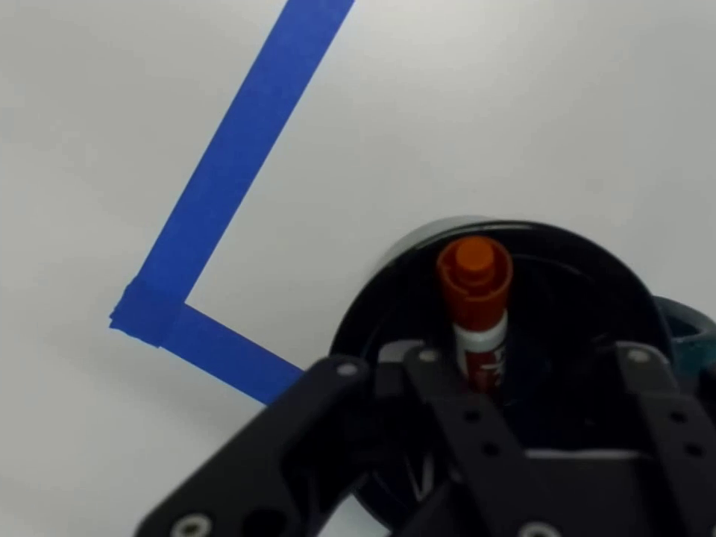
Q: distance between the marker at (479,317) and the mug at (590,272)? Answer in a sentence.
The distance of the marker at (479,317) from the mug at (590,272) is about 3.7 centimetres.
Of the spot at pixel (619,159) and the marker at (479,317), is the latter farther from the camera?
No.
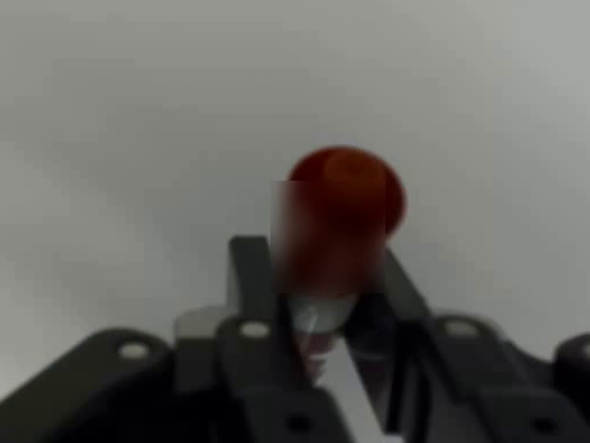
Q: distance between the spot at pixel (346,123) and the marker at (345,213)? Answer in a sentence.
The distance of the spot at pixel (346,123) from the marker at (345,213) is about 12.5 centimetres.
Of the spot at pixel (32,109) and the marker at (345,213), is the latter farther from the camera?
No.
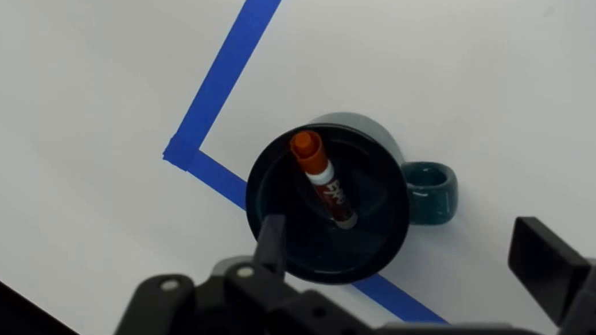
Q: distance between the spot at pixel (178,148) and the handle at (433,203)? Answer in a sentence.
The distance of the spot at pixel (178,148) from the handle at (433,203) is about 23.1 centimetres.
Of the spot at pixel (444,231) and the handle at (433,203), is the latter farther from the camera?
No.
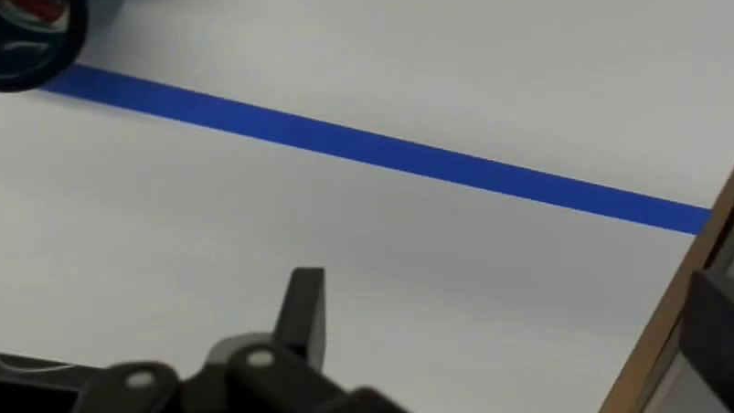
Q: distance between the spot at pixel (5,334) and the spot at pixel (14,280)? Answer in a sentence.
The distance of the spot at pixel (5,334) from the spot at pixel (14,280) is about 5.7 centimetres.
